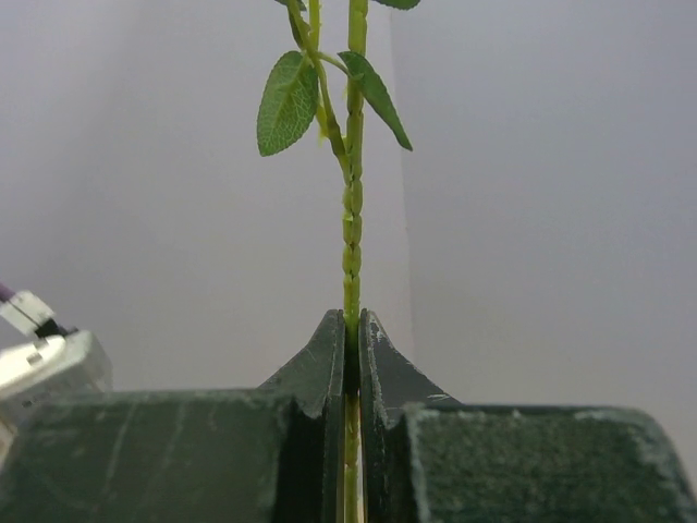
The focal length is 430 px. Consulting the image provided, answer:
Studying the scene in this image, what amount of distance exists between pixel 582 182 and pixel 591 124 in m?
0.057

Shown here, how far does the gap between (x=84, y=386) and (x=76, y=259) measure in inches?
11.08

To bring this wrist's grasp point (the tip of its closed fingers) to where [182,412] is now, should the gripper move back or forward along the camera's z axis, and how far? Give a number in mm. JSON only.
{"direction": "back", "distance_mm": 116}

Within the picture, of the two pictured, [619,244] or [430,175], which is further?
[430,175]

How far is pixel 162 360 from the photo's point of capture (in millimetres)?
486

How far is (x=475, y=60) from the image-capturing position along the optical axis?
0.505 metres

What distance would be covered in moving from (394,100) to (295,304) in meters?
0.325

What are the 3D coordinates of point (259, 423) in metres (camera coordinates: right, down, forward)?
(-0.008, 0.012, 0.033)

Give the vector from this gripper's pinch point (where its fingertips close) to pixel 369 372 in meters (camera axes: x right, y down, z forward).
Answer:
(0.004, 0.004, -0.060)

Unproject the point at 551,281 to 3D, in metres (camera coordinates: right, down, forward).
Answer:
(0.228, 0.016, 0.500)

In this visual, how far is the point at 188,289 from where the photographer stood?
1.608 feet

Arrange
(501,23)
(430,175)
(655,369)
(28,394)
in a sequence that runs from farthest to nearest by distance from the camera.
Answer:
1. (430,175)
2. (501,23)
3. (655,369)
4. (28,394)

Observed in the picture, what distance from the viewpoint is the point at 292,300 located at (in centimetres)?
57.1

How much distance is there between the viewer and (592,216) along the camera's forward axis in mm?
443

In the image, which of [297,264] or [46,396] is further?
[297,264]

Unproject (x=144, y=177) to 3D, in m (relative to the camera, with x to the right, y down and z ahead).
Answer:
(-0.224, -0.096, 0.447)

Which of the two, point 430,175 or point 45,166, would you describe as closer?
point 45,166

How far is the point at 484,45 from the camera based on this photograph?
0.492 m

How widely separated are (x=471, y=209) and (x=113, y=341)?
0.452 metres

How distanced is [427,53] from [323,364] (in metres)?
0.562

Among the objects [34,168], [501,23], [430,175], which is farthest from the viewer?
[430,175]

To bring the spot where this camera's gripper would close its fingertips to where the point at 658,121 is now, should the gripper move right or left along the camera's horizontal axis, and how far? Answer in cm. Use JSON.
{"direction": "right", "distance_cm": 27.0}

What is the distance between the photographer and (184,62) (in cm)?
45.3

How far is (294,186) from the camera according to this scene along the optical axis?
1.785 feet

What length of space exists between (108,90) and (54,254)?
170 mm

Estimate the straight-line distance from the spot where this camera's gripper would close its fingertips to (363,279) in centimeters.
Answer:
48.8

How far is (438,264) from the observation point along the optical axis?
0.640 meters
